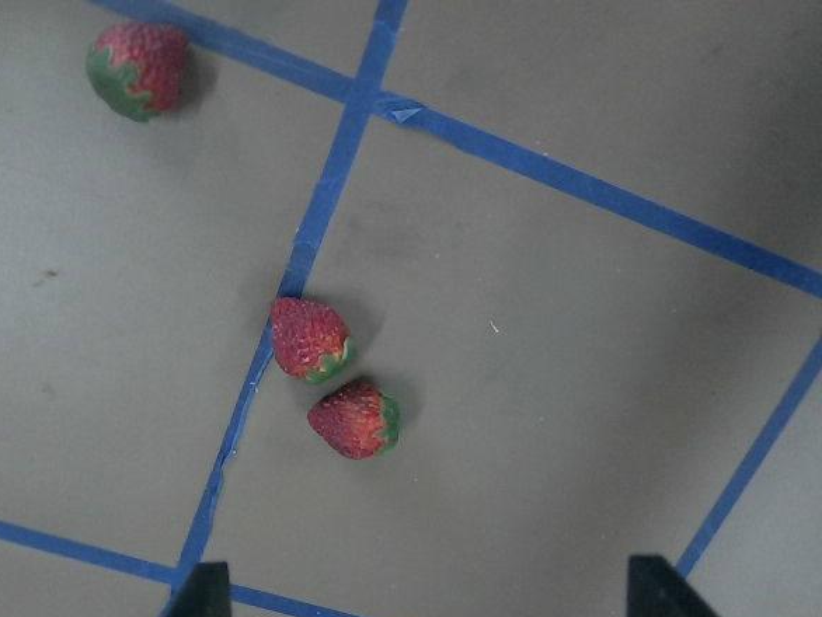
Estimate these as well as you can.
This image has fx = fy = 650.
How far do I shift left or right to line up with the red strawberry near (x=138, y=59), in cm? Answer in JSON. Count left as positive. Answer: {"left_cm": 9.1}
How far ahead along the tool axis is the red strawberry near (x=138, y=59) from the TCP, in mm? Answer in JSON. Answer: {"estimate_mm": 67}
